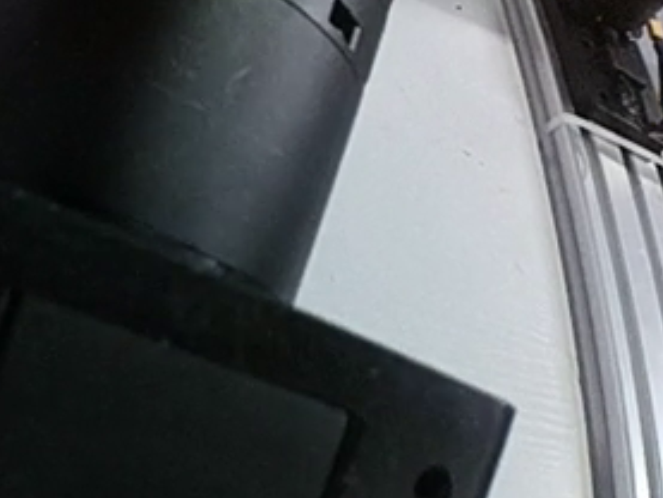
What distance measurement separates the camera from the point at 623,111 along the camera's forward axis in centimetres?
40.8

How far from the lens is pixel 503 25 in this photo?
431mm

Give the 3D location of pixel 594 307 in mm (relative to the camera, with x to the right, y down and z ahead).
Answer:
(112, 22, 333)

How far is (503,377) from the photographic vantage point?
0.964 feet

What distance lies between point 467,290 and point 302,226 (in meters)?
0.221

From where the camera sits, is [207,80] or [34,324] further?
[207,80]

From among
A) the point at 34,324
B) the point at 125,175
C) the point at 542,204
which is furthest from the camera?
the point at 542,204

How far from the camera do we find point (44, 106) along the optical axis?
0.075m

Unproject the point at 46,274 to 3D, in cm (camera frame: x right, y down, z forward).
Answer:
(-1.8, 0.1, 4.9)

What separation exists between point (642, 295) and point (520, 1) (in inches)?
7.34

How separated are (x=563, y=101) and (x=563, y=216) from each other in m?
0.068

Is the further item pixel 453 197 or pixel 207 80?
pixel 453 197

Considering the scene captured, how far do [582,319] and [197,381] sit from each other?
11.82 inches

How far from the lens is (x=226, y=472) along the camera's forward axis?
5.6 cm

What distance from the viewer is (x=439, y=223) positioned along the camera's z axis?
1.038ft

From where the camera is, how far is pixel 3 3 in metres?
0.079

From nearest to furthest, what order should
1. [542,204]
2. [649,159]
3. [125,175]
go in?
[125,175], [542,204], [649,159]

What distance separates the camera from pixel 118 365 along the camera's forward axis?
5.2 centimetres

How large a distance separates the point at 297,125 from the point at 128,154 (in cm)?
2.1

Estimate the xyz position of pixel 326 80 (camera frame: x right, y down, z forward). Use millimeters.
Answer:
(0, -19, 92)

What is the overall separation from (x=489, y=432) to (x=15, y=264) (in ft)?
0.134

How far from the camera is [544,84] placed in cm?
40.7

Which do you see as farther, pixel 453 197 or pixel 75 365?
pixel 453 197
